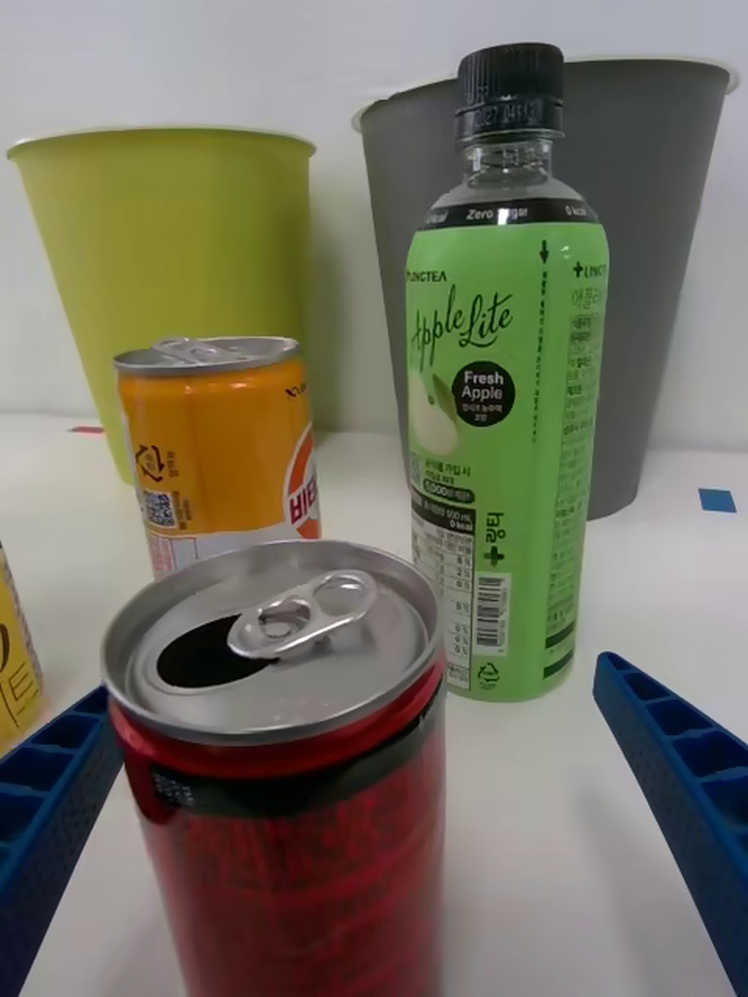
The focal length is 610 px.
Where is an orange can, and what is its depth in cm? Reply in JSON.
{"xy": [217, 454], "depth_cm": 15.7}
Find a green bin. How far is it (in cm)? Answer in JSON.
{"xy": [173, 281], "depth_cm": 38.2}
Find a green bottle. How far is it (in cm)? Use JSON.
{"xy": [501, 405], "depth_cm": 18.2}
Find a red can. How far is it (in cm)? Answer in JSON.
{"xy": [281, 762], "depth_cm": 7.5}
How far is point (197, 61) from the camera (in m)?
0.48
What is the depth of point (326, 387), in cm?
55.6
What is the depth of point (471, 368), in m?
0.18
